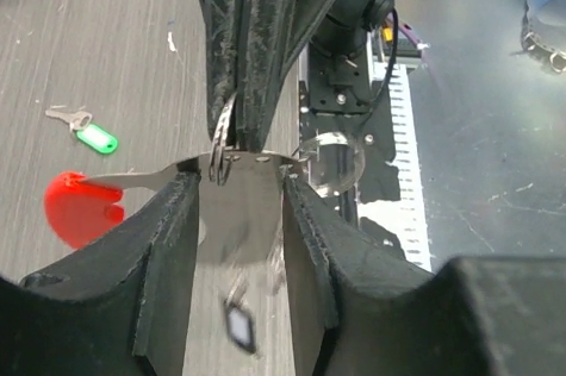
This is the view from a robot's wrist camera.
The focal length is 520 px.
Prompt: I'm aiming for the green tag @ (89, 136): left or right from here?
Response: Left

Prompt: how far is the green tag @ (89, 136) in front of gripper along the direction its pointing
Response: Approximately 25.7 cm

